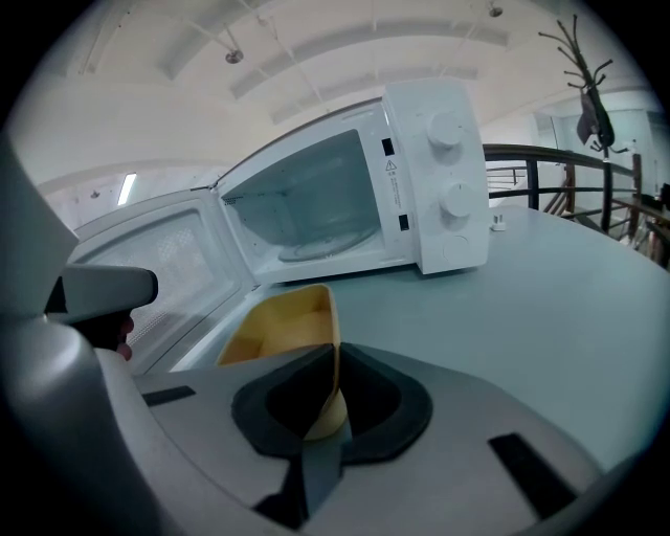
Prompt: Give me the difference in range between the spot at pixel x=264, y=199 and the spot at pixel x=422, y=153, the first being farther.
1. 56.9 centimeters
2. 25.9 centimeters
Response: 2

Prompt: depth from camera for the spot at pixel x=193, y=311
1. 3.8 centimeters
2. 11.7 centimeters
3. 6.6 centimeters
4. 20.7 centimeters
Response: 4

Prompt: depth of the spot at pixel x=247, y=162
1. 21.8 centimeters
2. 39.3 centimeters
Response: 1

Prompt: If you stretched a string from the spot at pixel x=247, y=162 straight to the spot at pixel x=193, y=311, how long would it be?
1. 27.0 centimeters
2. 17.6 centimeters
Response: 1

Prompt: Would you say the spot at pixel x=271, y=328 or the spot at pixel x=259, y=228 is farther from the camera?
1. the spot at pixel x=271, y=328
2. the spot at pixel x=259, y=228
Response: 2

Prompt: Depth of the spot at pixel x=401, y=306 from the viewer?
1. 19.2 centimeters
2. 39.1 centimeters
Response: 1

